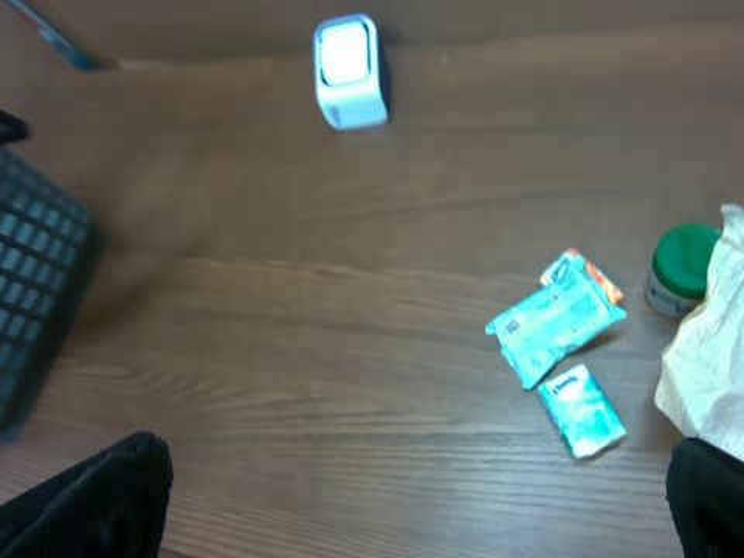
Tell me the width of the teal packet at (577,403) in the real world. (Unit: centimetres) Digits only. 5.0
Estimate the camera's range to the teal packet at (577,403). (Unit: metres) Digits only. 0.469
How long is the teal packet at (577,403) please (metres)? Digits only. 0.075
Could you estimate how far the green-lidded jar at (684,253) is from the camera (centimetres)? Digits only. 44.3
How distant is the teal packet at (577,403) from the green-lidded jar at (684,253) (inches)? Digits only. 6.6
